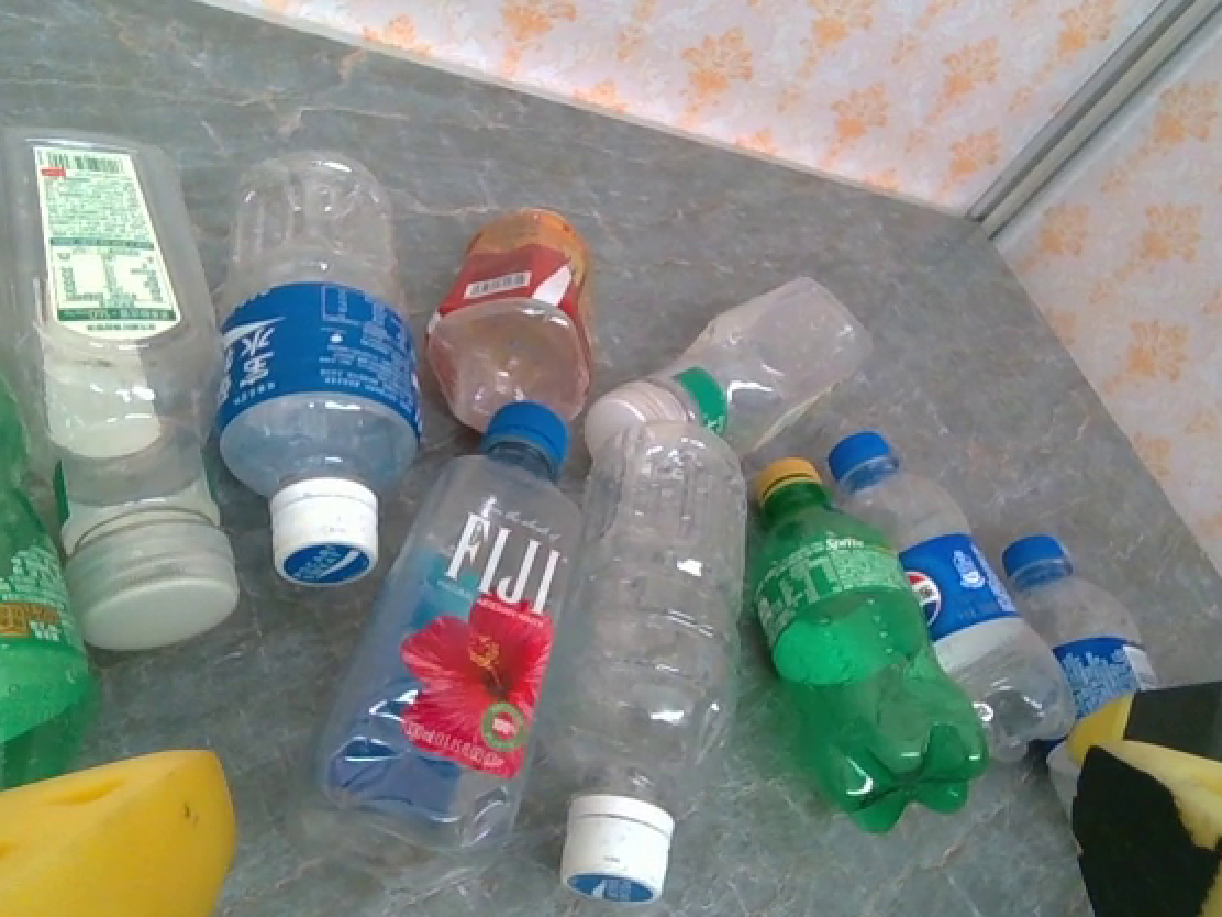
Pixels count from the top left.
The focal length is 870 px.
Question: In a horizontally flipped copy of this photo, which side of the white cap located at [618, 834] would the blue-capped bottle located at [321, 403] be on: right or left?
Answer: right

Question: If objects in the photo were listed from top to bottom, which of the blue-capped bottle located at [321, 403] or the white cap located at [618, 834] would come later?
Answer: the white cap

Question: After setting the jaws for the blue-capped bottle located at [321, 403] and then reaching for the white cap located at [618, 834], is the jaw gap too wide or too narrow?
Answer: too wide

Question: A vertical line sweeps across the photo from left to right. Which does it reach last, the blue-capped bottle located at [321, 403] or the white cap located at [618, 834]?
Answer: the white cap

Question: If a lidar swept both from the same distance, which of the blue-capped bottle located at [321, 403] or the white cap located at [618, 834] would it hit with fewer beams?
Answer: the white cap

